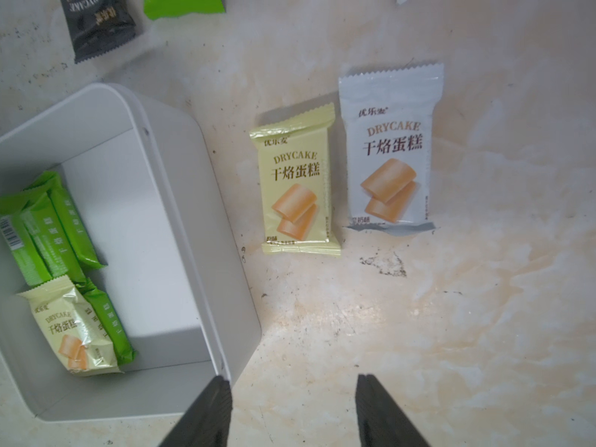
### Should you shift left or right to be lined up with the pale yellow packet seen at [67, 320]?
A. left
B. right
A

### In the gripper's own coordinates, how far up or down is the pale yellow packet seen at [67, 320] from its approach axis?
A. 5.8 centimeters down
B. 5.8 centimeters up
A

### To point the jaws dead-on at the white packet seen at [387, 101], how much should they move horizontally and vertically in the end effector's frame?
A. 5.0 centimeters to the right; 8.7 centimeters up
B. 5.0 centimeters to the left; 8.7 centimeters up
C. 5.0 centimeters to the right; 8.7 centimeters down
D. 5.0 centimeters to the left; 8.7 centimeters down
A

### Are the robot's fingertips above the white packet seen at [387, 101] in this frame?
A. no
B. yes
A

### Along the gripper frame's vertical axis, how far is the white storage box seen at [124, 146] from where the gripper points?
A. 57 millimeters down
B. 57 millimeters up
B

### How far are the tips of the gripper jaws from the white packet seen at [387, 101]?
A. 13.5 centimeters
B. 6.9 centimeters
A

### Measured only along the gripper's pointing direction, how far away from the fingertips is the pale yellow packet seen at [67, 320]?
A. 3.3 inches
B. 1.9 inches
A

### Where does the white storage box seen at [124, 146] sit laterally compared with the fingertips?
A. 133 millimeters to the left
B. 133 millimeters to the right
A

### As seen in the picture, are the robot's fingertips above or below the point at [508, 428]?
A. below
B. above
B

